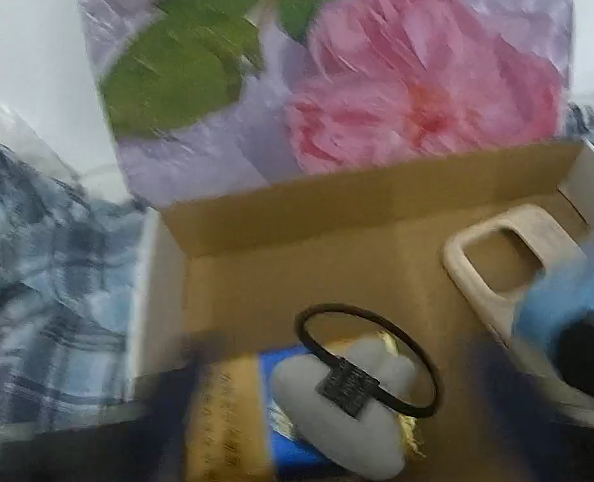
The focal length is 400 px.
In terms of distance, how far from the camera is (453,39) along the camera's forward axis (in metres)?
0.188

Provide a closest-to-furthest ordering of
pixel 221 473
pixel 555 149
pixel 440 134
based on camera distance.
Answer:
pixel 221 473, pixel 555 149, pixel 440 134

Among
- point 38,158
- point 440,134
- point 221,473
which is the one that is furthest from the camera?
point 38,158

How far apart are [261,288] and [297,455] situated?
0.086 m

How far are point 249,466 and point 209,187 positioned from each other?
0.167 meters

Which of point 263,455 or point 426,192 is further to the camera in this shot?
point 426,192

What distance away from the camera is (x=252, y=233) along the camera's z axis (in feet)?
0.642

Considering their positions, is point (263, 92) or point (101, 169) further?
point (101, 169)

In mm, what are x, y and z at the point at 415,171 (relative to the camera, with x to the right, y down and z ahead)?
(57, -34, 182)

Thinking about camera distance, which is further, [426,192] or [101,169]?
[101,169]

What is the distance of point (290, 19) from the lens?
185 mm

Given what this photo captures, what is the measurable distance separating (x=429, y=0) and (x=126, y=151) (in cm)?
19.7

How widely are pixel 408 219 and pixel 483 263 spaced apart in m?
0.046

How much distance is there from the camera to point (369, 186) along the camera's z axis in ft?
0.609

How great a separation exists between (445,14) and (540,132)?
0.104 meters

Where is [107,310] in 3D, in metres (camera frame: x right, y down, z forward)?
(-0.096, 0.035, 0.180)

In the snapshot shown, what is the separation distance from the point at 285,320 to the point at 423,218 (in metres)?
0.090

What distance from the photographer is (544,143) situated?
178mm

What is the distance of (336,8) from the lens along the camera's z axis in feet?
0.595

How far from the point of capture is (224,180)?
23.7cm

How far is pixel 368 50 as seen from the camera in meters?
0.194

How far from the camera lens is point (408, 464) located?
12.9cm

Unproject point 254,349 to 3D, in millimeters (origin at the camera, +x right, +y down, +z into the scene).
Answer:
(-19, 47, 169)
